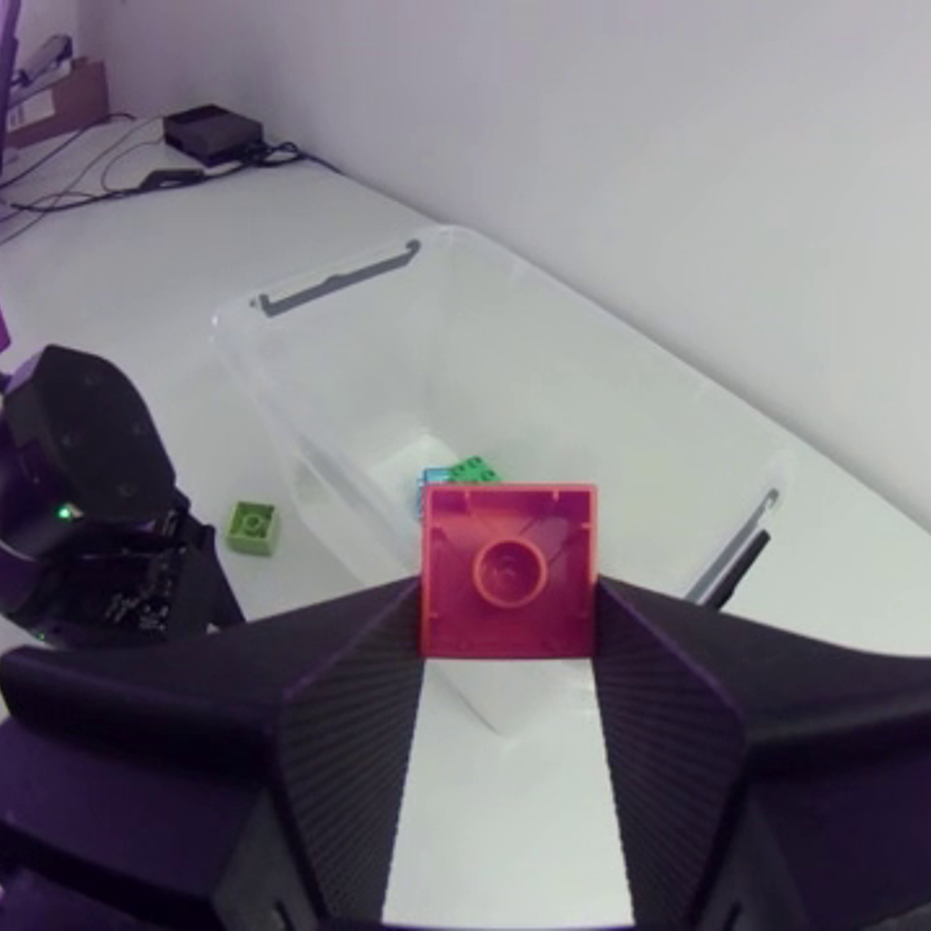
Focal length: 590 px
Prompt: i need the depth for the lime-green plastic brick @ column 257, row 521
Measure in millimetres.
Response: Around 385 millimetres.

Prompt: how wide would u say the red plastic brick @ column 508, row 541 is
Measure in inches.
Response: Around 1.2 inches.

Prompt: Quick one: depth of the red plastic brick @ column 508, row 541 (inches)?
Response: Around 3.8 inches.

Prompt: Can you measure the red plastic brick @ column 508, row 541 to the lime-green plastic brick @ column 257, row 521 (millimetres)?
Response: Around 343 millimetres.

